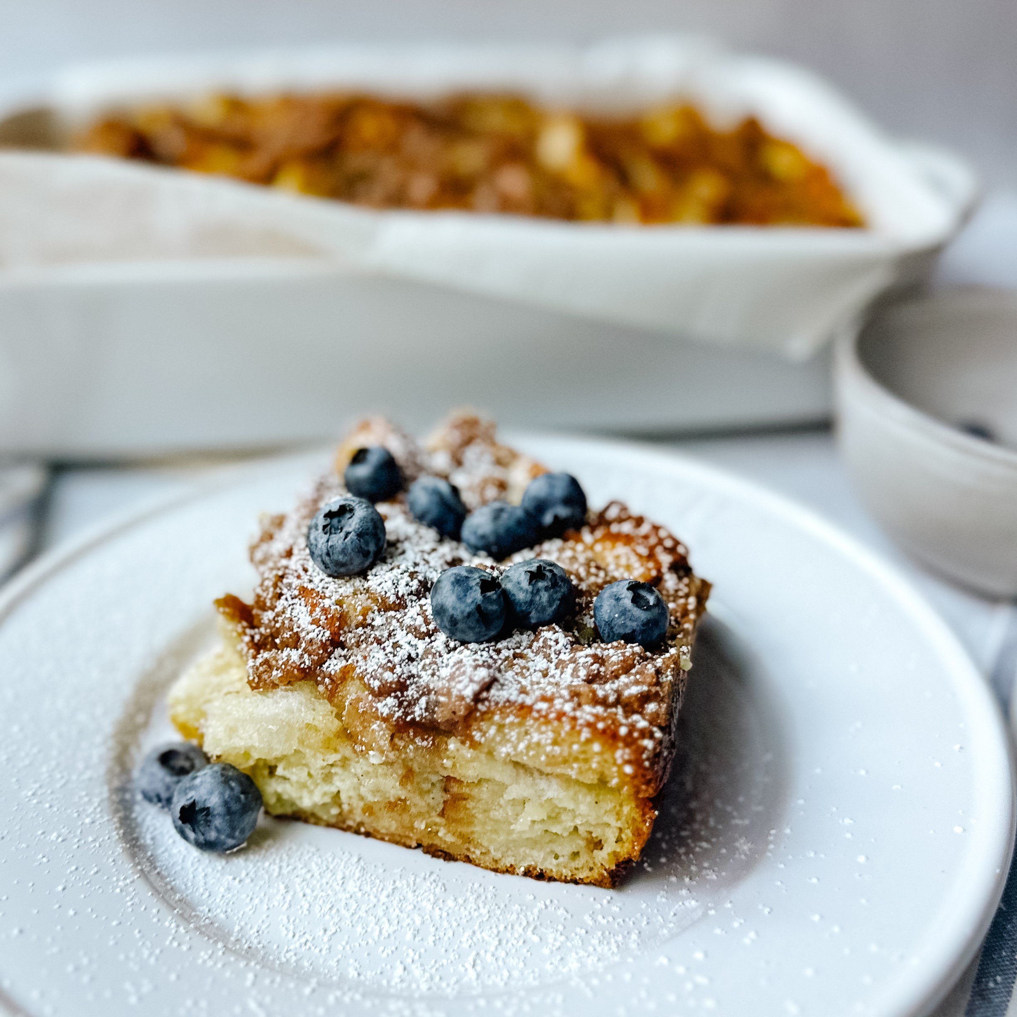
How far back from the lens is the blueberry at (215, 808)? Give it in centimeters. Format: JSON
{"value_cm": 25.5}
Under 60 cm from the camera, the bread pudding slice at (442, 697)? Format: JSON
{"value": true}
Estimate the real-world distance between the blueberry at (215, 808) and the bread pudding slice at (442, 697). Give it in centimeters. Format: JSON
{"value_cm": 4.2}
